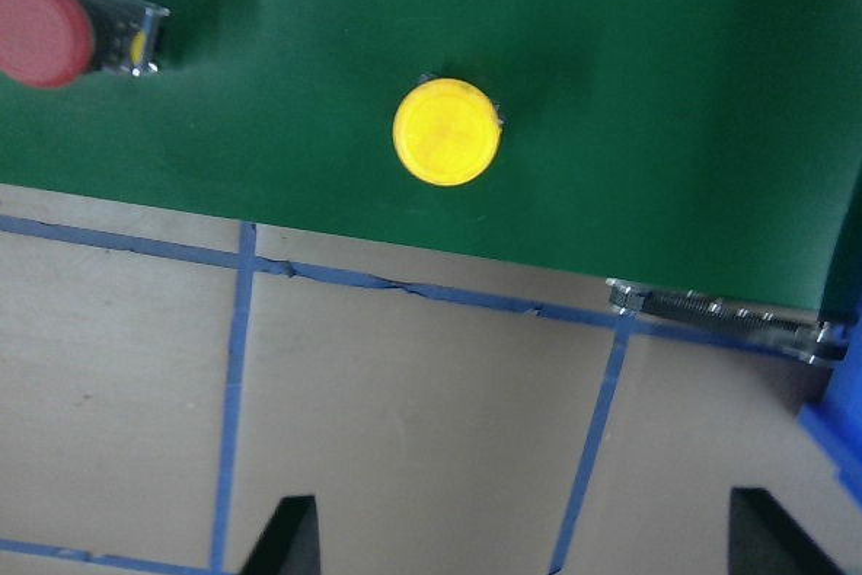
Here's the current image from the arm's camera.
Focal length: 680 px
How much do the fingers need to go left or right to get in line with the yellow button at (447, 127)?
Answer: left by 0.8 in
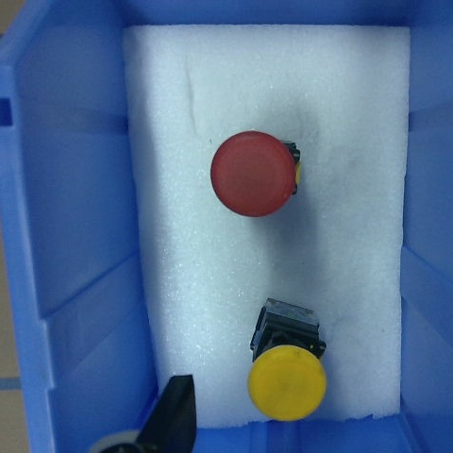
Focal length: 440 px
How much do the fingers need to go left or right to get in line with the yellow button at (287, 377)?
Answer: left by 0.6 in
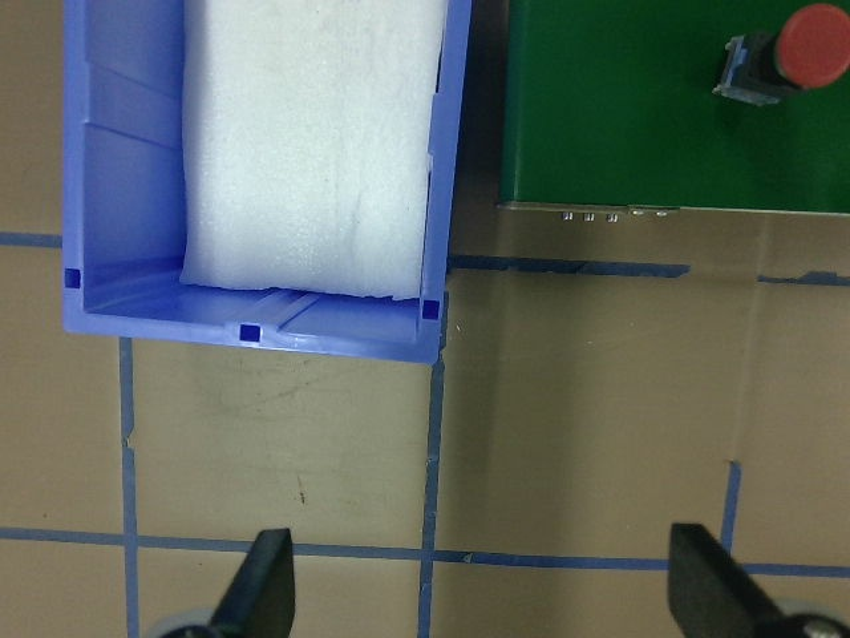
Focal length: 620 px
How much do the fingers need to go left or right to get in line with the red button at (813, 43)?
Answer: right by 6.8 in
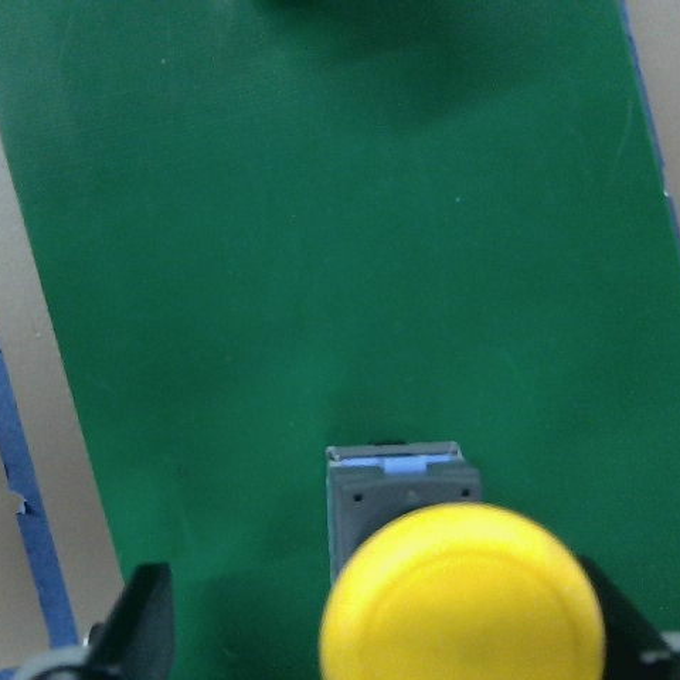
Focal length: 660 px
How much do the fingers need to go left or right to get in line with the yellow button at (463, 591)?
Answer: right by 0.5 in
